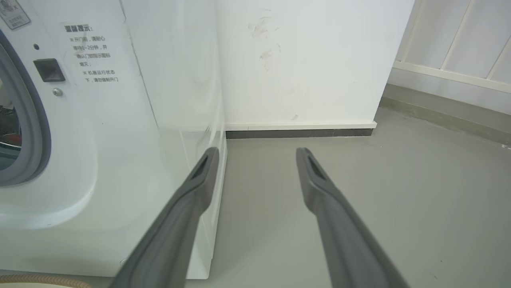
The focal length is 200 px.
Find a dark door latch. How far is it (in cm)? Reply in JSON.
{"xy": [49, 69], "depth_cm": 18.3}
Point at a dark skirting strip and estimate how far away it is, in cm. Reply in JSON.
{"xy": [299, 133], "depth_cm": 92.6}
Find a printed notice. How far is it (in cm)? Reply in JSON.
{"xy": [90, 51], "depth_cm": 15.9}
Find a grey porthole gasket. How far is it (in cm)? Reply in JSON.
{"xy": [40, 132], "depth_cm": 22.4}
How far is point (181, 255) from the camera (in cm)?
6.3
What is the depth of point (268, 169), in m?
0.77
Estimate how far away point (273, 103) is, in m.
0.86
